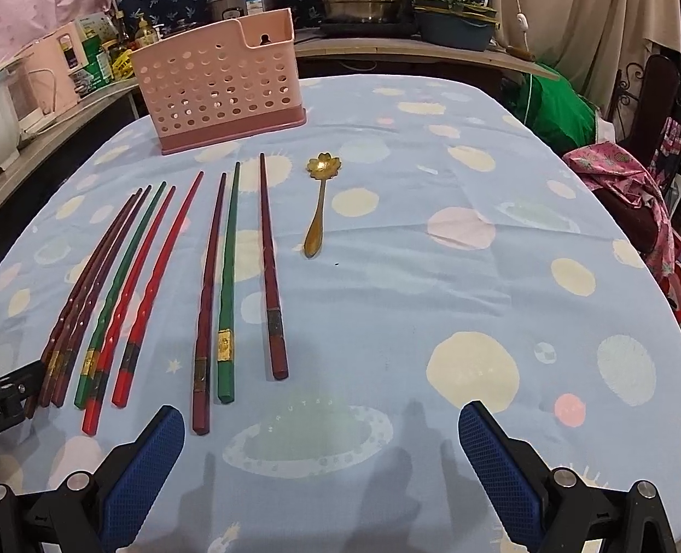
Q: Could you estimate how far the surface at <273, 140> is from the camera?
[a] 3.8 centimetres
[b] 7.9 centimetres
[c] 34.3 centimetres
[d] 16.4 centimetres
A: [c] 34.3 centimetres
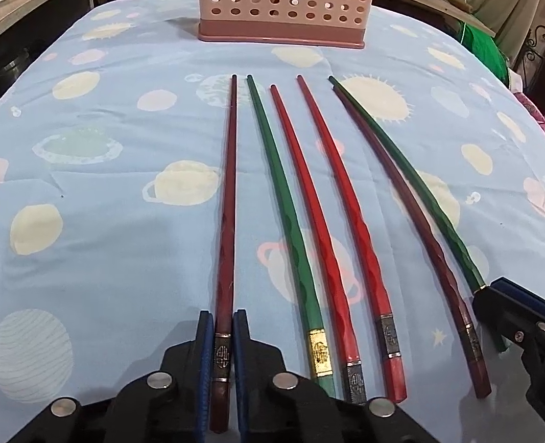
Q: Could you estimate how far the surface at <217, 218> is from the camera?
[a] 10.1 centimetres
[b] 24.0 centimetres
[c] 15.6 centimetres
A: [c] 15.6 centimetres
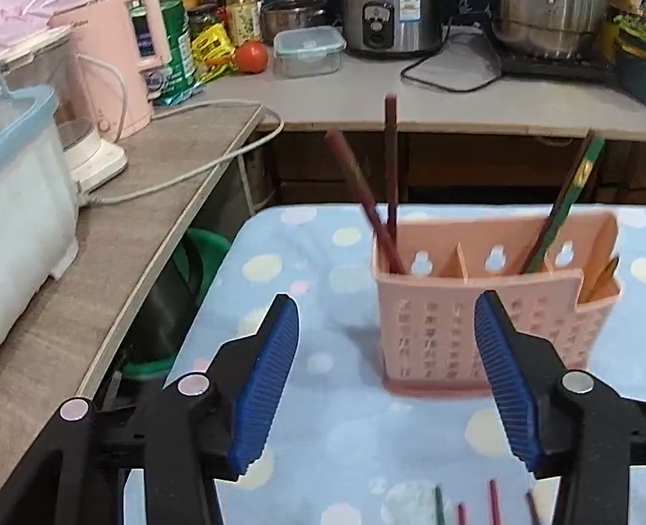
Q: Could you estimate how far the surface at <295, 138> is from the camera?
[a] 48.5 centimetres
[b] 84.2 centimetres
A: [b] 84.2 centimetres
